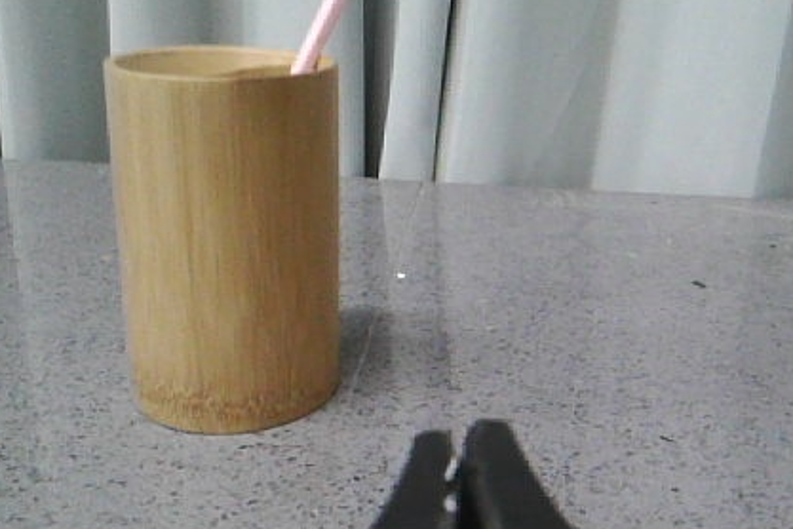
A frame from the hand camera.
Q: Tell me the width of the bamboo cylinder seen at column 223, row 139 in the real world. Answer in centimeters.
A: 7.7
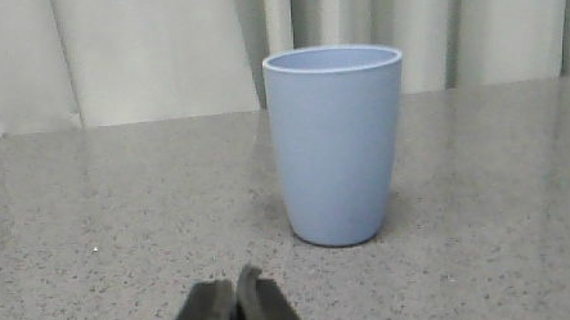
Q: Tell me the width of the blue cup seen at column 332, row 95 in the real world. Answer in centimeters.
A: 6.7
